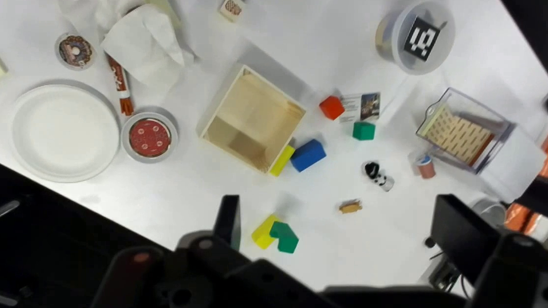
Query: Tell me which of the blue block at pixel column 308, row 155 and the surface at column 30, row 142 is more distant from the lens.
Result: blue block at pixel column 308, row 155
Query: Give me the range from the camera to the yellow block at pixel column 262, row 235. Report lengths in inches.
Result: 26.7
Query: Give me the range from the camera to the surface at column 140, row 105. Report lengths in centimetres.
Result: 56.9
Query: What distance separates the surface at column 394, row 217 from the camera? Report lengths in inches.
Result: 31.4
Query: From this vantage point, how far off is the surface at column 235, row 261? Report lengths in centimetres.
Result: 10.3
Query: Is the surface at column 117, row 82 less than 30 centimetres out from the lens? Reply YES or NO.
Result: NO.
